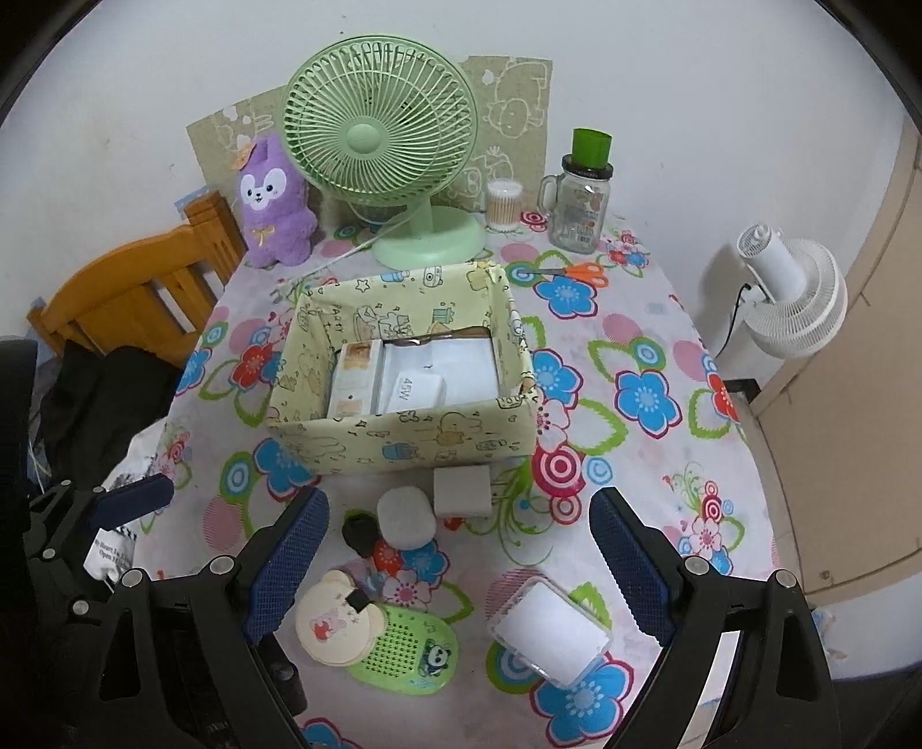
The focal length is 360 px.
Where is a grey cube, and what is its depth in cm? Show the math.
Location: (461, 490)
Edges: (433, 493), (491, 490)
Apparent size = √((491 - 433)² + (493 - 490)²) = 58 px
True size ≈ 4.6 cm
Distance = focal length × true size / apparent size = 360 × 4.6 / 58 = 28.6 cm
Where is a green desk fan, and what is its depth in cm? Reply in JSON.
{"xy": [381, 139], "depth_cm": 27.3}
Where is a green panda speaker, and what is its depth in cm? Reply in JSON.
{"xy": [407, 651], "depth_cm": 21.9}
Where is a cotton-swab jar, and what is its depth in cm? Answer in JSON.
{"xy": [505, 205], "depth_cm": 48.1}
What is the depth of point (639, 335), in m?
0.391
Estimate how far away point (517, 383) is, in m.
0.262
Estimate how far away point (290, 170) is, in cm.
40.7
